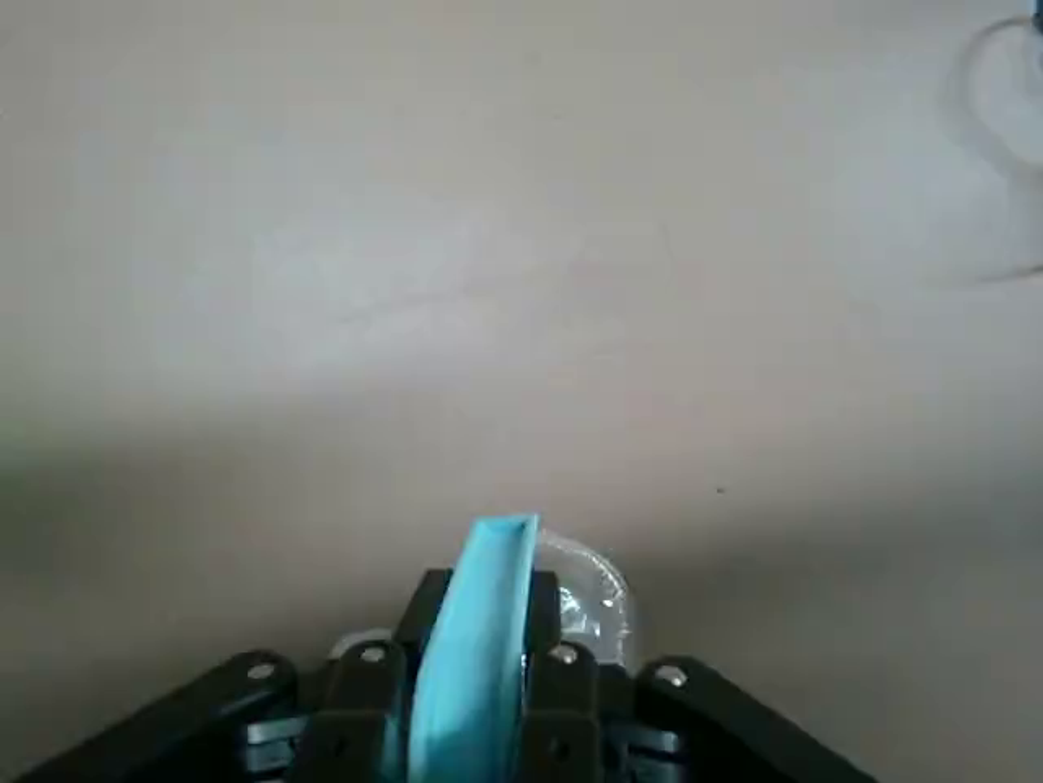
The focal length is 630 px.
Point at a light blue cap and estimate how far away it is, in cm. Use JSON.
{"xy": [483, 646], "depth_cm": 11.6}
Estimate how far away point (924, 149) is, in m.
0.45
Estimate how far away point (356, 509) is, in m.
0.46
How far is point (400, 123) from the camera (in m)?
0.48
